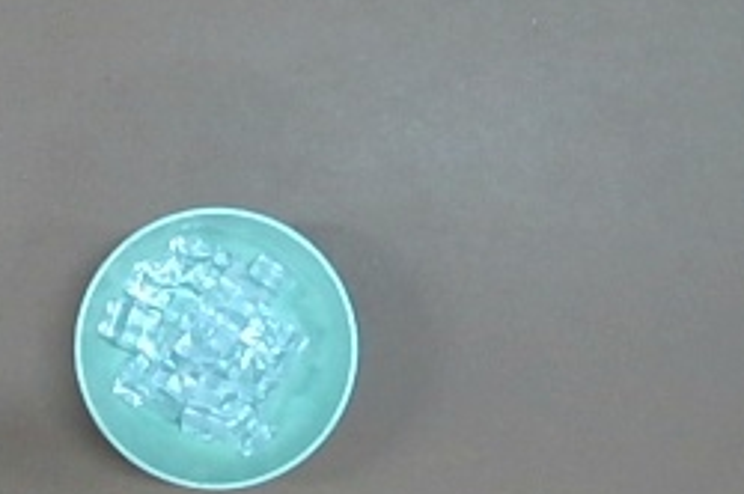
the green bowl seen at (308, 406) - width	13.7 centimetres
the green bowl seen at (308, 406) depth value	57.0 centimetres
